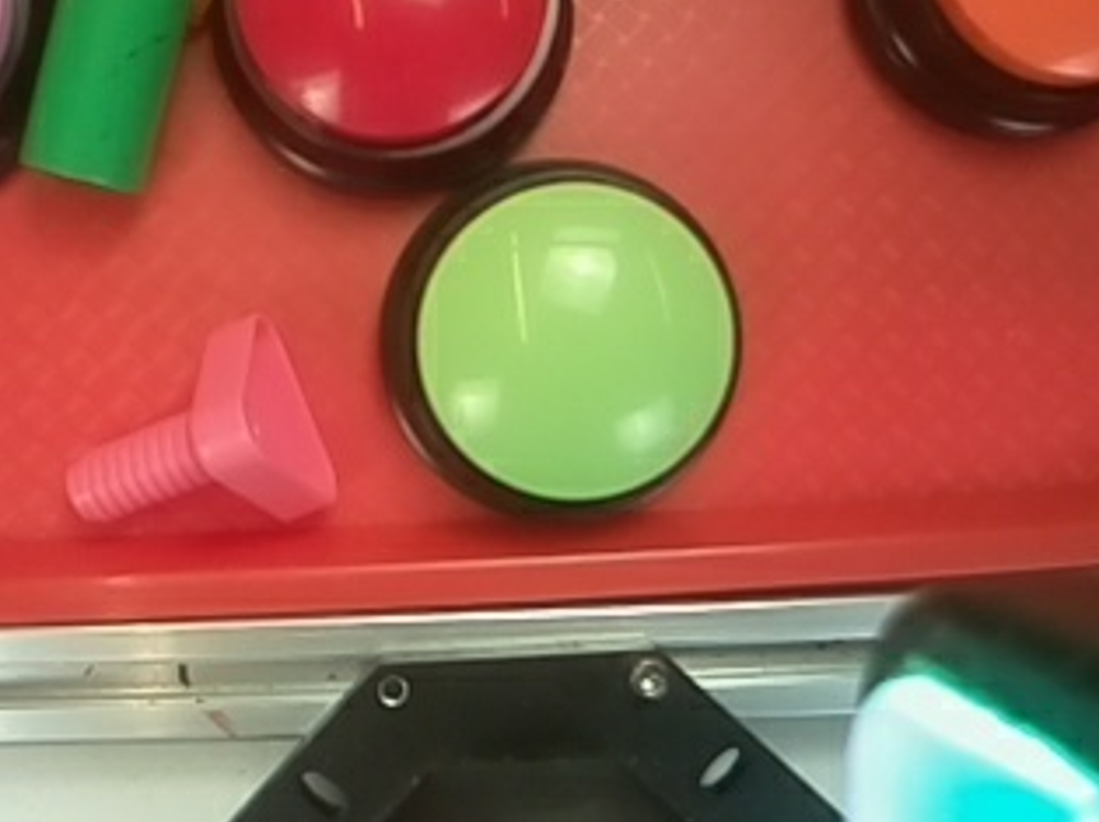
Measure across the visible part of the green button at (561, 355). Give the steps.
Physical size ≈ 7.9 cm
Edges: (561, 166), (561, 512)
Apparent size = 512 − 166 = 346 px
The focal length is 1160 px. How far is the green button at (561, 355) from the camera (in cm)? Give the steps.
Distance from the camera = focal length × physical size / apparent size = 1160 × 7.9 / 346 = 26.5 cm
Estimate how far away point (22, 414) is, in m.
0.286
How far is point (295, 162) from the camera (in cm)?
27.9
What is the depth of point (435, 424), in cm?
26.5
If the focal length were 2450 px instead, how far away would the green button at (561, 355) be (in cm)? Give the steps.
Distance from the camera = focal length × physical size / apparent size = 2450 × 7.9 / 346 = 55.9 cm
